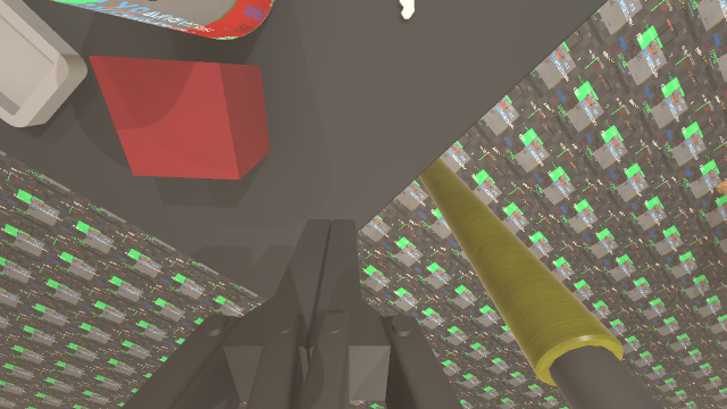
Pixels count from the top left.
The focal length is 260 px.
sensor-to-point [599, 2] distance ... 0.150 m.
dist point [28, 257] to the block at pixel [185, 116] ... 1.622 m.
the block at pixel [185, 116] depth ... 0.122 m.
